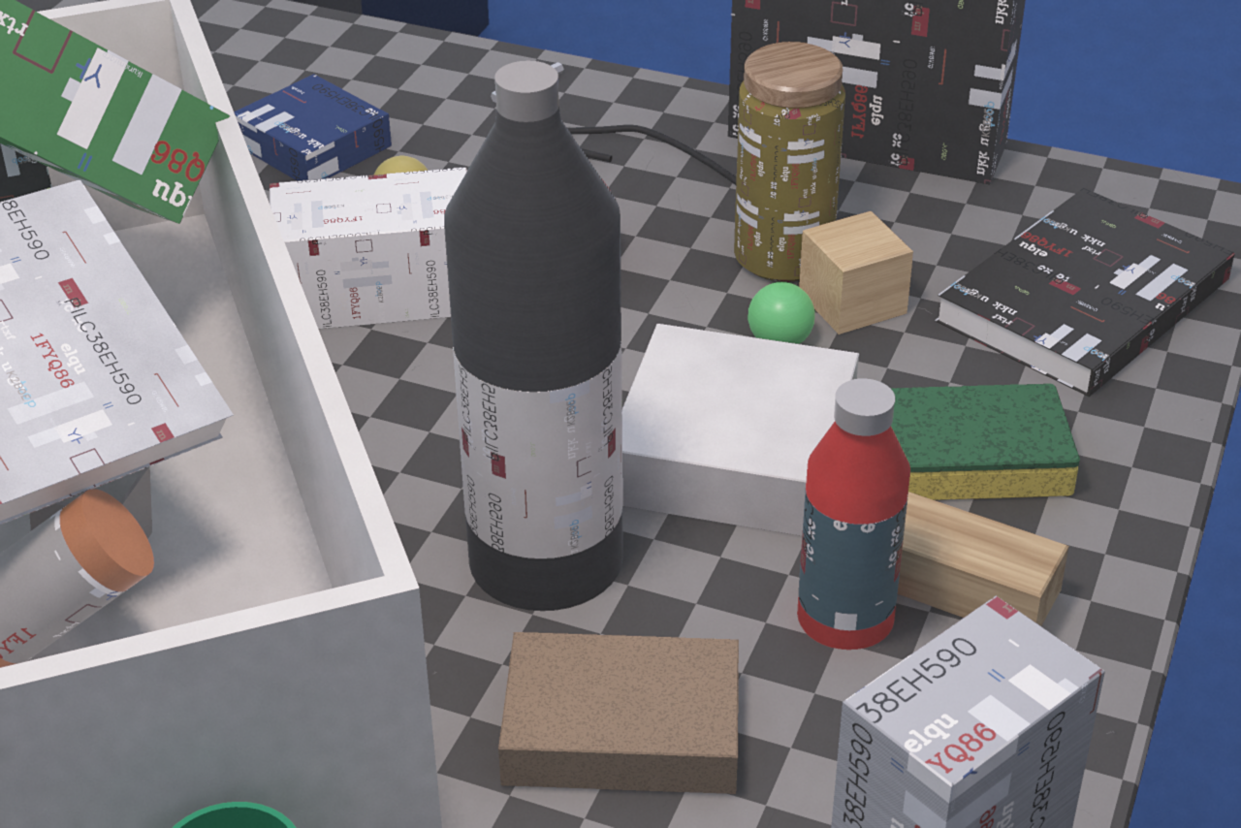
What's the camera depth reading for the block at (976, 561)?
[A] 1.097 meters
[B] 0.766 meters
-> A
How far does the camera sit from the box at (368, 244)?
[A] 2.092 meters
[B] 1.288 meters
-> B
which is nearer, the point at (319, 550) or the point at (1023, 74)
[A] the point at (319, 550)
[B] the point at (1023, 74)
-> A
Looking at this photo, what's the depth of the point at (149, 384)?
[A] 1.059 meters
[B] 3.423 meters
[C] 1.566 meters
[D] 2.315 meters
-> A
Pick the farther one: the point at (966, 1) or the point at (615, 719).
[A] the point at (615, 719)
[B] the point at (966, 1)
-> B
Please estimate how far the box at (368, 244) lies from the block at (976, 561).
[A] 0.443 meters
[B] 0.206 meters
-> A
Give the depth of the point at (206, 358) relative to the camera.
[A] 0.467 meters
[B] 0.280 meters
[C] 0.778 meters
[D] 1.296 meters
-> D
Not the pixel distance, the real one: how far is the point at (615, 719) from the point at (149, 384)?
[A] 0.299 meters
[B] 0.508 meters
-> A
